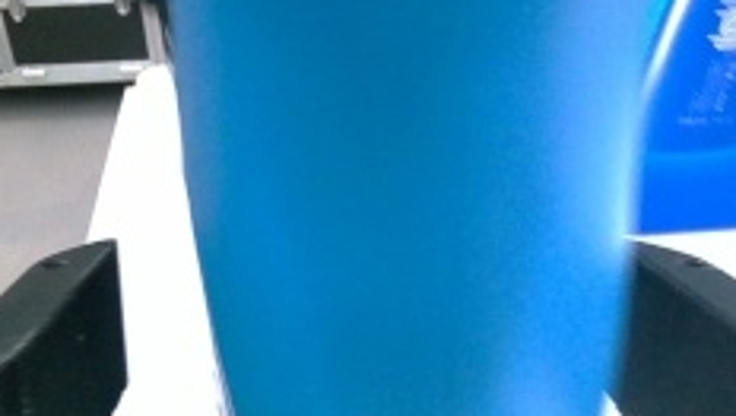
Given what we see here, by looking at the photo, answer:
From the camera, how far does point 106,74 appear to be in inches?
66.84

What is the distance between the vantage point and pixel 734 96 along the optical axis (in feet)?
0.957

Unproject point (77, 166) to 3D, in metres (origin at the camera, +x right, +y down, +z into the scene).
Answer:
(-0.678, -0.097, 1.554)

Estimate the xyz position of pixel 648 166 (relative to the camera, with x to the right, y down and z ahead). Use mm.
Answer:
(117, -17, 305)

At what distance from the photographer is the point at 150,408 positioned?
0.231 m

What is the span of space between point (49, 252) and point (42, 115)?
0.625m

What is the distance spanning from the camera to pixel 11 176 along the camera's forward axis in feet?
4.960

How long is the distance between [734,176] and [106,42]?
161.9 centimetres

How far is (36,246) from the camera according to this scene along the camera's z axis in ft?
4.266

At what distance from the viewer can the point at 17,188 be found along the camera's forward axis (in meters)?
1.471

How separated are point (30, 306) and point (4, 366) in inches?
0.55

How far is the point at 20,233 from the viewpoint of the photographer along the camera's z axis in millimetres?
1338

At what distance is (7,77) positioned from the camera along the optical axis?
168.5 cm

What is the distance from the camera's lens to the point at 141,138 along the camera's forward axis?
1.302ft

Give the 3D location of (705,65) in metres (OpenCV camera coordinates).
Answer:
(0.128, -0.054, 0.281)
